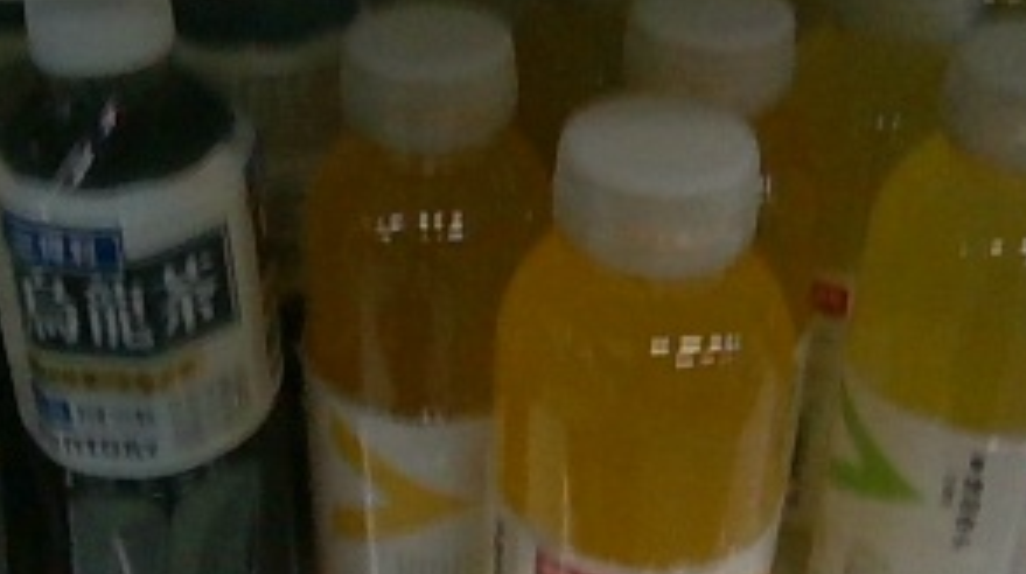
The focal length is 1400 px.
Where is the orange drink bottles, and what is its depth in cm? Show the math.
Pixel: (649, 453)
Edge pixels: (490, 454), (781, 494)
Size in the image = sqrt((781 - 490)^2 + (494 - 454)^2) = 294 px
Actual size ≈ 6.4 cm
Distance = focal length * actual size / size in the image = 1400 * 6.4 / 294 = 30.5 cm
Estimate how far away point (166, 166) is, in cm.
29.5
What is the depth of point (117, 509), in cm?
32.8
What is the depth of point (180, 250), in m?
0.299
